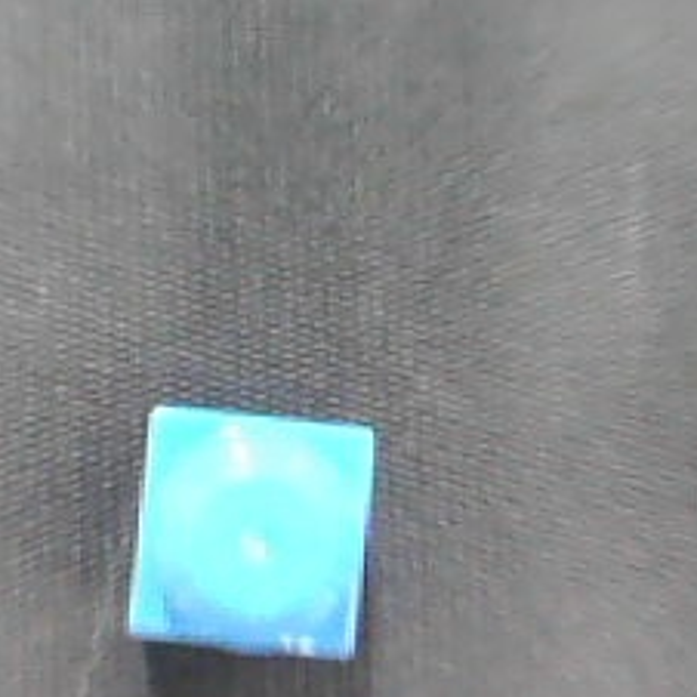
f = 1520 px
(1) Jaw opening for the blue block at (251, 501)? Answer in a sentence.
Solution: The estimated width of the blue block at (251, 501) is 32 millimeters.
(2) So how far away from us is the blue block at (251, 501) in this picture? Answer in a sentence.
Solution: From the lens, the blue block at (251, 501) is about 217 millimeters away.
